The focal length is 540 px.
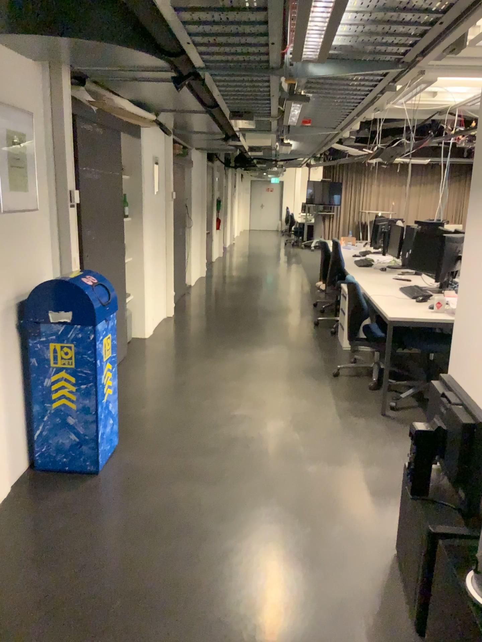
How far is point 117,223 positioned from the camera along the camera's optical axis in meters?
4.40

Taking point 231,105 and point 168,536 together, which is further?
point 231,105

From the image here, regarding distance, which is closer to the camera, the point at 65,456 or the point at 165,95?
the point at 65,456

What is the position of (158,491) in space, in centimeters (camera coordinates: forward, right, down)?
(278, -42, 92)

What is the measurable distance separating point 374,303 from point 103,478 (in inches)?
93.7

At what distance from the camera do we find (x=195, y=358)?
4.98 meters

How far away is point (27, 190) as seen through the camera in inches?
110

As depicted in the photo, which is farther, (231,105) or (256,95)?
(231,105)

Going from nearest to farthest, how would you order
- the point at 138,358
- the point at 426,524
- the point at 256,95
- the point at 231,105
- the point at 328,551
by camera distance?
the point at 426,524 < the point at 328,551 < the point at 256,95 < the point at 231,105 < the point at 138,358

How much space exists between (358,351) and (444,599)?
343 centimetres

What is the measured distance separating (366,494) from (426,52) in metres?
2.12

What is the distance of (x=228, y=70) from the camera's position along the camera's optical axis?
8.36 ft

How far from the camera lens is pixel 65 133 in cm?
315

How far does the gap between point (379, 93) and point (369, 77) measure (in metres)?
0.42

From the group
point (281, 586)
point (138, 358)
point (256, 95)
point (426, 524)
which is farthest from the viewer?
point (138, 358)

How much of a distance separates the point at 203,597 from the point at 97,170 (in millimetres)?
3043

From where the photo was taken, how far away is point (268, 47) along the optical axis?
7.15 ft

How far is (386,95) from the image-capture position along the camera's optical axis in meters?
3.24

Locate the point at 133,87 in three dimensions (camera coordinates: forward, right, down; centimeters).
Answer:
(370, -74, -156)

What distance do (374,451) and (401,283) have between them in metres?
1.90

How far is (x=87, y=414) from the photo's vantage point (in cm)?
289

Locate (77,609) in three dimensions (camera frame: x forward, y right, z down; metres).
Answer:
(1.98, -0.60, 1.09)

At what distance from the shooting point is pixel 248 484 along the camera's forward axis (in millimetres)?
2883
